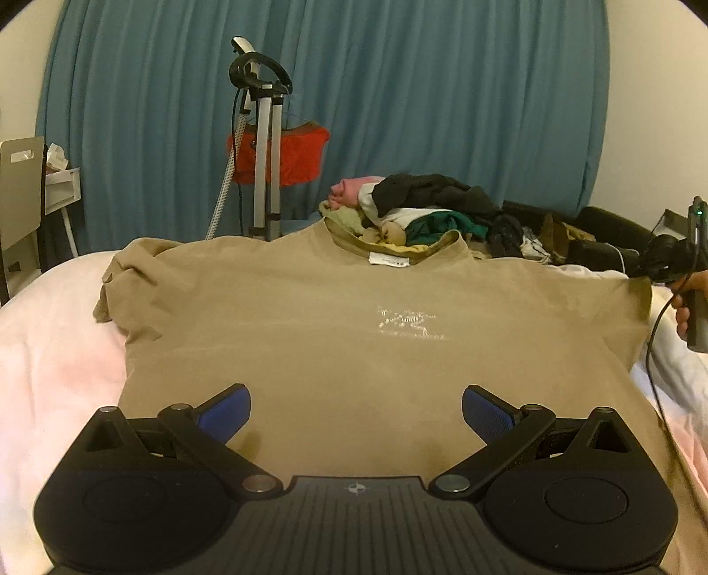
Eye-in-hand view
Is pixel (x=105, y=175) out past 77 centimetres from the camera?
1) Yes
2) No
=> 1)
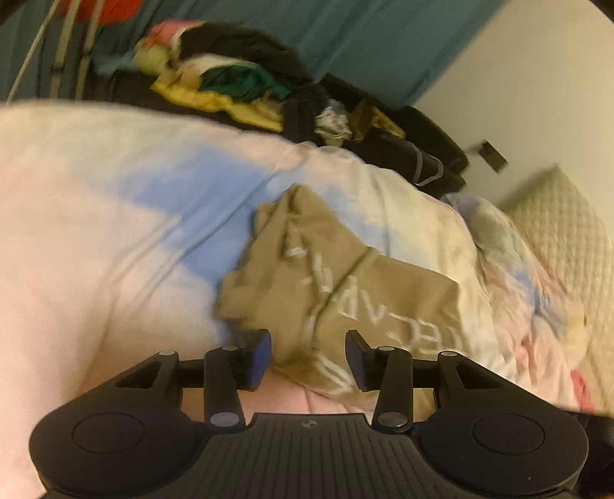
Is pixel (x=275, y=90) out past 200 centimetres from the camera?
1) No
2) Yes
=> 1)
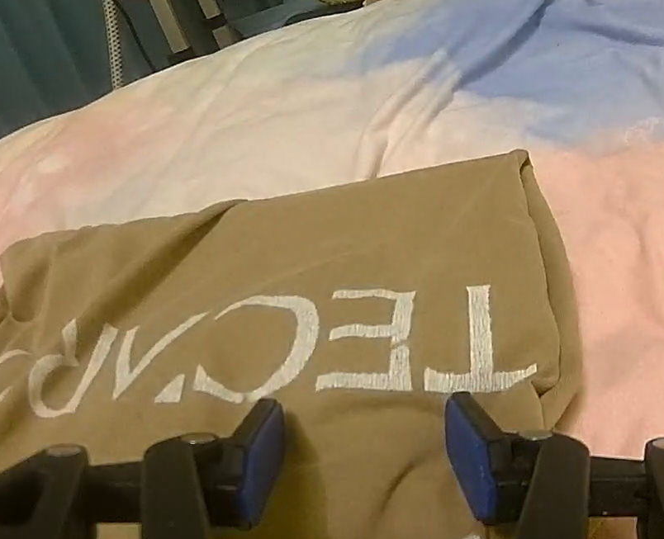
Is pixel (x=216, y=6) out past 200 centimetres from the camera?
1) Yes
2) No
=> 2)
